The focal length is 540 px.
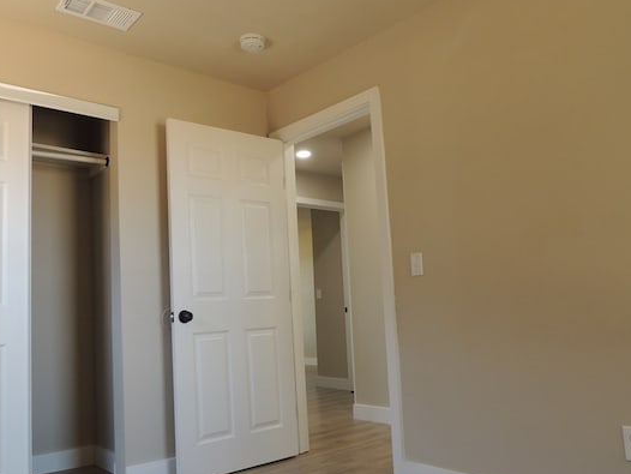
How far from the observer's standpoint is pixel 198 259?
325cm

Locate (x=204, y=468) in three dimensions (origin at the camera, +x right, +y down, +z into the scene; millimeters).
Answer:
(-643, 1341, 3073)

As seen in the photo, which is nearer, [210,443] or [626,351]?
[626,351]

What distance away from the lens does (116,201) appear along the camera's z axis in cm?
317

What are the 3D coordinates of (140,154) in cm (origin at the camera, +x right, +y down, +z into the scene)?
(-106, -50, 328)

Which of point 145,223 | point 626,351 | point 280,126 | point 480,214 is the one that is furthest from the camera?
point 280,126

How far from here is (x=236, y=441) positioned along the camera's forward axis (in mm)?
3232

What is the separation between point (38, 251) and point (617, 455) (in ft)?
11.1

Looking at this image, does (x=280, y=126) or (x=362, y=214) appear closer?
(x=280, y=126)

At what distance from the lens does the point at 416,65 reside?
299cm

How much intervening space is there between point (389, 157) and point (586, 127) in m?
1.05

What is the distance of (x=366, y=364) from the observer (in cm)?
470

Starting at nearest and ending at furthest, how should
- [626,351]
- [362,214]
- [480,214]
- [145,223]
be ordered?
1. [626,351]
2. [480,214]
3. [145,223]
4. [362,214]

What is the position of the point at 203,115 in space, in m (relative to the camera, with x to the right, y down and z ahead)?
(-0.75, -0.80, 3.61)

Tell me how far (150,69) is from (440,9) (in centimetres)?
176

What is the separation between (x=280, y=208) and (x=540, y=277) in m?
1.82

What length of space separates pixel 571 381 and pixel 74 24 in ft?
9.88

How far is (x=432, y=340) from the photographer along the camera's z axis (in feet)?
9.19

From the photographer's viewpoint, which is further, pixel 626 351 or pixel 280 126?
pixel 280 126

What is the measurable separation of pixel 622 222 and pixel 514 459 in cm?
114

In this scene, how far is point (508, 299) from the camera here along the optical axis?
8.26 feet

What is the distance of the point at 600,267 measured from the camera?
7.31 feet

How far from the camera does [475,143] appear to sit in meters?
2.70
